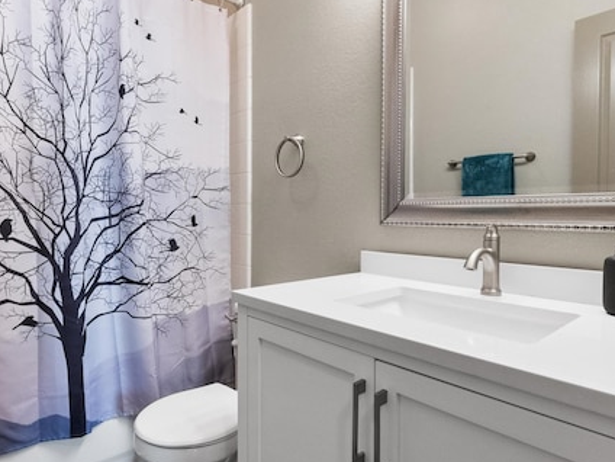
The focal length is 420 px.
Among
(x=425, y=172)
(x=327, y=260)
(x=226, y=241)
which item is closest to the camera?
(x=425, y=172)

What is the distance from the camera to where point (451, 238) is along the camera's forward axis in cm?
128

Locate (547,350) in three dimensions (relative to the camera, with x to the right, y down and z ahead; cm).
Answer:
(36, 18, 67)

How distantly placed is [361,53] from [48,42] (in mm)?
1123

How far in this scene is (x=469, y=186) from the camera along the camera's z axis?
1.25m

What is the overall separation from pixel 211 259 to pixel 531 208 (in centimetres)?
131

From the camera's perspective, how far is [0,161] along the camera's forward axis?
4.49 ft

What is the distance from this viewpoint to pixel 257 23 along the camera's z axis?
1.90 m

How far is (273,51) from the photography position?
1.82m

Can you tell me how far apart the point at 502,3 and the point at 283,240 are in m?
1.10

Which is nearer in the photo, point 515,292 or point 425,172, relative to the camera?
point 515,292

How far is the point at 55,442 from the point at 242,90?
1.68 metres

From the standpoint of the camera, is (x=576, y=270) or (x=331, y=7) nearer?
(x=576, y=270)

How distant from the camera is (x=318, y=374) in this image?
904 mm

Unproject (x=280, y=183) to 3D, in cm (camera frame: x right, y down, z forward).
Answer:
(-12, -20, 181)

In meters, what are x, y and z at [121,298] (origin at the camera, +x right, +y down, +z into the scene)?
(-0.76, 0.27, 1.66)

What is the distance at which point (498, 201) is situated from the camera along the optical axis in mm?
1179

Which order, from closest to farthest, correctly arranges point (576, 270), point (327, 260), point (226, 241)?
point (576, 270)
point (327, 260)
point (226, 241)

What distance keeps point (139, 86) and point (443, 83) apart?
1146 mm

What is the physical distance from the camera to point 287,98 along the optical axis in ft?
5.77

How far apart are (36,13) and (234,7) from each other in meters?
0.88

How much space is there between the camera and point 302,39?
1.68m

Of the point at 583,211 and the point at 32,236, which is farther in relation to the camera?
the point at 32,236
